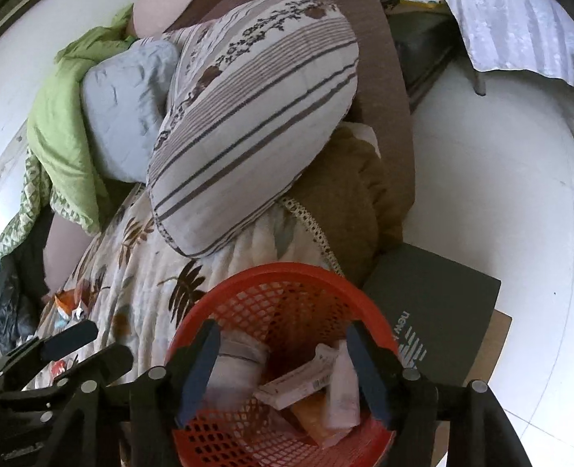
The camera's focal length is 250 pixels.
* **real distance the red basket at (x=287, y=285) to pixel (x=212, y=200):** 10.4 cm
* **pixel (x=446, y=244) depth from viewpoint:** 61.3 cm
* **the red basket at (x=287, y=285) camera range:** 22.4 cm
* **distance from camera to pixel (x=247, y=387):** 21.6 cm
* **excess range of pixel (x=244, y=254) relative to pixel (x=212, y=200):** 5.1 cm
